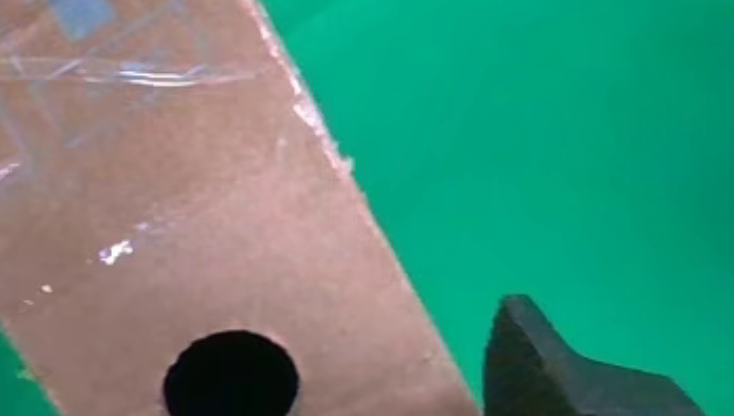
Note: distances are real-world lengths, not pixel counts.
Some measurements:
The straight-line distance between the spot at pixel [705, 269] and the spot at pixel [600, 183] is 0.073 m.
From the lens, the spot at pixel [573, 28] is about 0.425 m away.
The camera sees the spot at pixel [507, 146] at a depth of 0.421 m.
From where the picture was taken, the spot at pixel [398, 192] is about 0.404 m away.
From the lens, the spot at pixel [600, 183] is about 0.441 m away.
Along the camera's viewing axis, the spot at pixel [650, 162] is 0.450 m out.
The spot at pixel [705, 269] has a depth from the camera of 0.470 m.
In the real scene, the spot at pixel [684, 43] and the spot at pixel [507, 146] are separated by 0.093 m, point to point.
